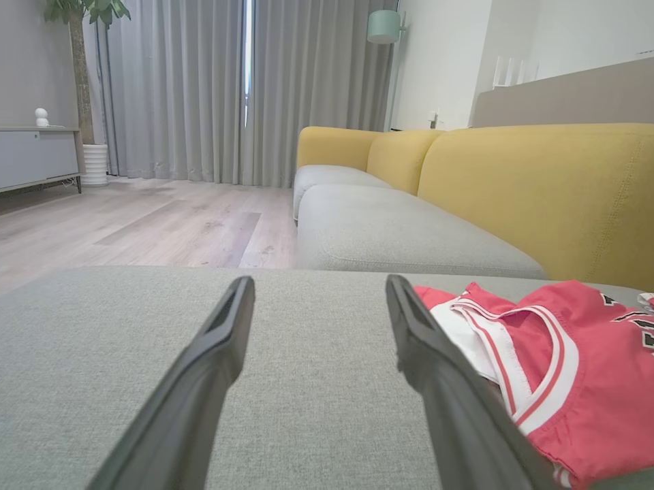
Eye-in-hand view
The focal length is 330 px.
the spot at column 229, row 444 camera range ... 0.212 m.
range to the spot at column 33, row 465 ... 0.183 m.
the spot at column 165, row 101 depth from viewpoint ... 3.445 m.
measured depth of the spot at column 448, row 414 ... 0.067 m.
farther target (the spot at column 17, row 131, the spot at column 135, row 114) ... The spot at column 135, row 114.
the spot at column 251, row 382 depth ... 0.262 m.
